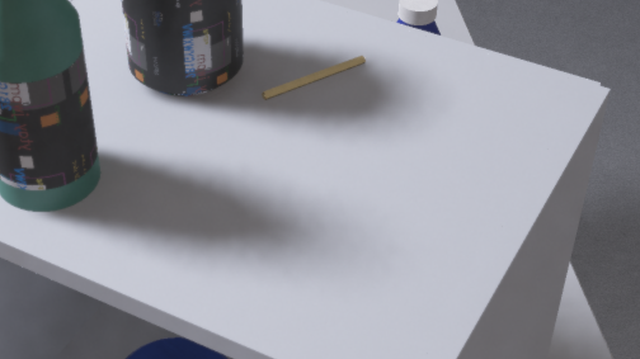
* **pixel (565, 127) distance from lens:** 656 millimeters
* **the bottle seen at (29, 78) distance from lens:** 545 millimeters
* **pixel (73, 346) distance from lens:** 876 millimeters
